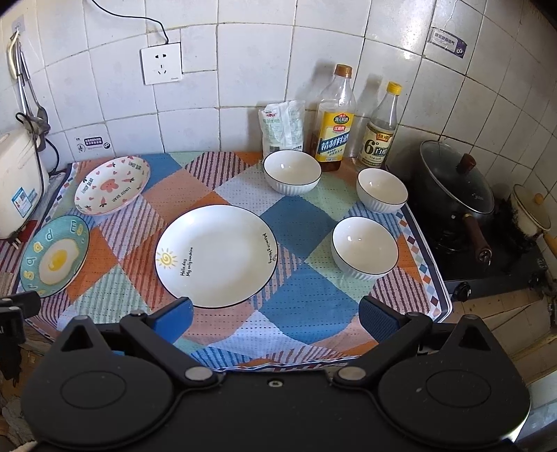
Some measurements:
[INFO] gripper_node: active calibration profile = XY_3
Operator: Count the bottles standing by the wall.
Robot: There are two bottles.
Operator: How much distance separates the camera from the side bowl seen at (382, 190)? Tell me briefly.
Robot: About 0.536 m.
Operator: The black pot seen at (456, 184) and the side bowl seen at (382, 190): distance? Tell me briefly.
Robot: Roughly 0.211 m.
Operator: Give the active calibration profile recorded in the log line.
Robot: XY_3
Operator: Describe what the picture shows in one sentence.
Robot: A black two-fingered gripper hangs over a table with a patchwork-patterned cover, set with plates and bowls, with bottles by a white tiled wall and cookware on the right.
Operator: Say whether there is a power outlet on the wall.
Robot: Yes, there is.
